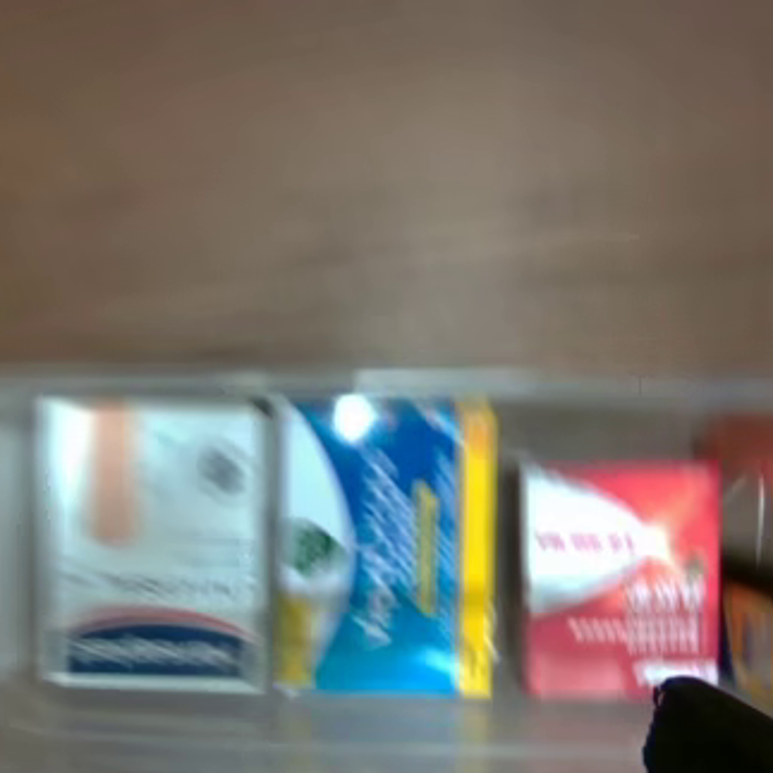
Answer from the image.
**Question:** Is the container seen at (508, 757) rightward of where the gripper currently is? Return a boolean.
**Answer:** true

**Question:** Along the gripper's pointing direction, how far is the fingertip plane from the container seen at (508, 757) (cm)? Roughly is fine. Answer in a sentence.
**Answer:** In the pointing direction, the distance still to close between the jaws and the container seen at (508, 757) is 17 centimeters.

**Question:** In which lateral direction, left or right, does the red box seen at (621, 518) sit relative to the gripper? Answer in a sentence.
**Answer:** The side of the gripper that the red box seen at (621, 518) is on is the right.

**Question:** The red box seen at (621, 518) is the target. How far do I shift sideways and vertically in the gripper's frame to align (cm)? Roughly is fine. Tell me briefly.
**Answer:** It's 13 centimeters to the right and 8 centimeters down.

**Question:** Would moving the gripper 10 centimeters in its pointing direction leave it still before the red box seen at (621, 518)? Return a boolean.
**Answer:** true

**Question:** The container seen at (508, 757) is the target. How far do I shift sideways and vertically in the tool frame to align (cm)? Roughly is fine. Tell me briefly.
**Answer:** It's 10 centimeters to the right and 20 centimeters down.

